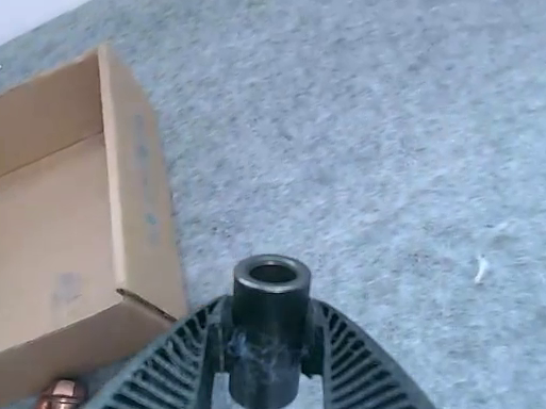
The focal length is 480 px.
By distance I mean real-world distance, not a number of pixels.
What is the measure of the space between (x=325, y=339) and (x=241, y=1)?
0.925 feet

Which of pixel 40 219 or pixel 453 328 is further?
pixel 40 219

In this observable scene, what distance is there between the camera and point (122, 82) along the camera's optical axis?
0.261m

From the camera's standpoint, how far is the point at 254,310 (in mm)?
108

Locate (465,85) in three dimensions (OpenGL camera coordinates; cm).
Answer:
(9.5, 5.9, -23.6)

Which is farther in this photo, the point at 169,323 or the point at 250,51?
the point at 250,51

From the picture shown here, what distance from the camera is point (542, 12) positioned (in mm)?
242

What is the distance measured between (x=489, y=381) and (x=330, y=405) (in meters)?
0.109

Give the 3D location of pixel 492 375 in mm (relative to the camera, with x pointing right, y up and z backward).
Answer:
(79, -62, -169)

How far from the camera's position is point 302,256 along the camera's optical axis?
219 mm

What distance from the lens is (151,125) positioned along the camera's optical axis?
0.919ft

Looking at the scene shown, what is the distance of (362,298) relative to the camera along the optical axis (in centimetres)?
20.0

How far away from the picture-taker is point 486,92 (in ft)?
0.753

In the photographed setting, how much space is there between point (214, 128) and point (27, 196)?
124 millimetres

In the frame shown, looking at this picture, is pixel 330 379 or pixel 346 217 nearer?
pixel 330 379

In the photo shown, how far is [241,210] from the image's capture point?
0.800 feet

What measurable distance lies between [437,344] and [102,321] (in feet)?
0.423
